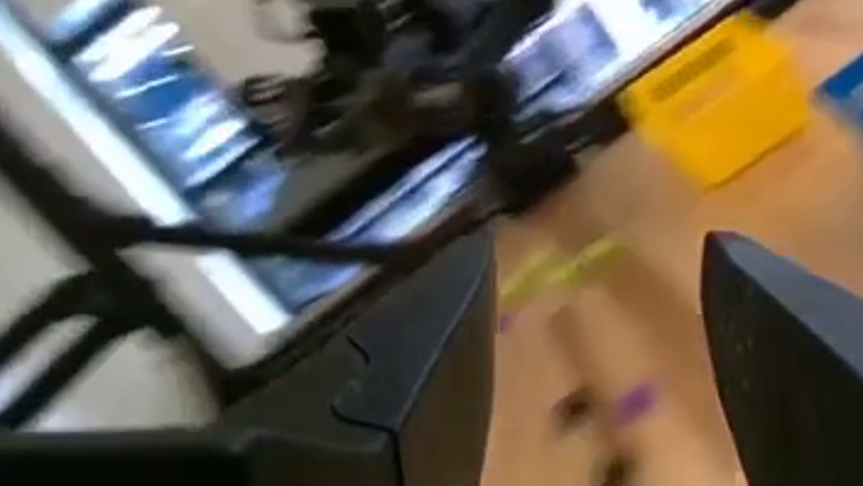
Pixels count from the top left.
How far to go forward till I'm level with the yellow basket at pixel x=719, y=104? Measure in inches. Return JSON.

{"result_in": 16.3}

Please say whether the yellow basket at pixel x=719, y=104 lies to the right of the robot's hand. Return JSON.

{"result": true}

